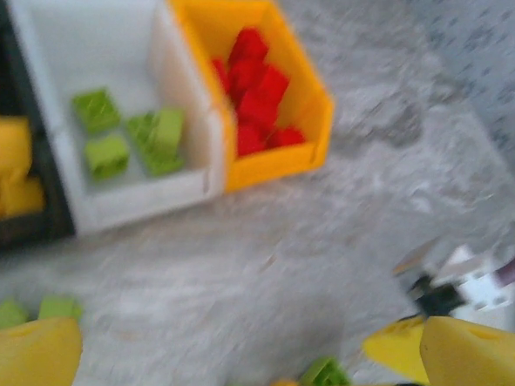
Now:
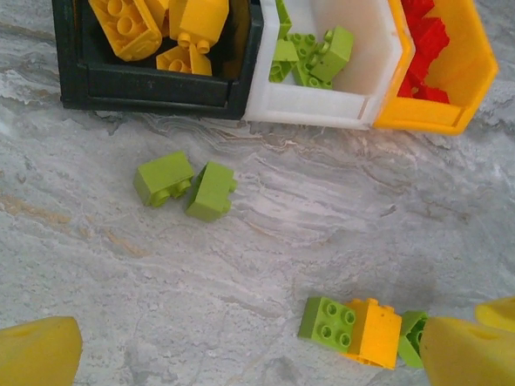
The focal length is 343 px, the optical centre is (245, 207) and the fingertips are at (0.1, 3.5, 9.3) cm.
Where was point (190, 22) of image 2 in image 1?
out of view
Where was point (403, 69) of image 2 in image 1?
[230, 140]
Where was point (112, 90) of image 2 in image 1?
out of view
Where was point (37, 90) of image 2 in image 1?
out of view
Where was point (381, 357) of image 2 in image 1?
out of view
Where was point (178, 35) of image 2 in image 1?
out of view
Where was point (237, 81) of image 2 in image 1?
[49, 211]
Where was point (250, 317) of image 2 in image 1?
out of view
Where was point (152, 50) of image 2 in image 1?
out of view
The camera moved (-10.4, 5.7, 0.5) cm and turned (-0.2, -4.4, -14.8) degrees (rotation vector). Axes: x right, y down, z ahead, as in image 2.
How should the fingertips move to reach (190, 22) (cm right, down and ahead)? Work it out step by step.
Same point in image 1: out of view, so can't triangulate
Estimated depth ≈ 23.4 cm
Right of the camera ≈ -3.8 cm
Down from the camera ≈ -12.8 cm
From the fingertips = (right, down, depth) − fingertips = (-3.8, -12.8, 23.4) − (0.1, 3.5, 9.3) = (-3.9, -16.3, 14.1) cm
If I closed now, would that point be between the fingertips? no
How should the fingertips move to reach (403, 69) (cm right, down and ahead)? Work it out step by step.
Same point in image 1: (230, 140)
Lens distortion: small
Without the rotation = (230, 140) rotated by (0.2, 4.4, 14.8) degrees = (274, 140)
Parallax in x = 274 − 403 = -129 px
Pixels from centre = 274 − 245 = 29 px
Depth = (focal length × move right − pixels from centre × move ahead) / parallax = (343 × (-10.4) − 29 × 0.5) / (-129) = (-3567.2 − 14.5) / (-129) = -3581.7 / (-129) = 27.8 cm
Right of the camera ≈ 12.9 cm
Down from the camera ≈ -11.4 cm
From the fingertips = (right, down, depth) − fingertips = (12.9, -11.4, 27.8) − (0.1, 3.5, 9.3) = (12.8, -14.9, 18.5) cm
If I closed now, would that point be between the fingertips? no
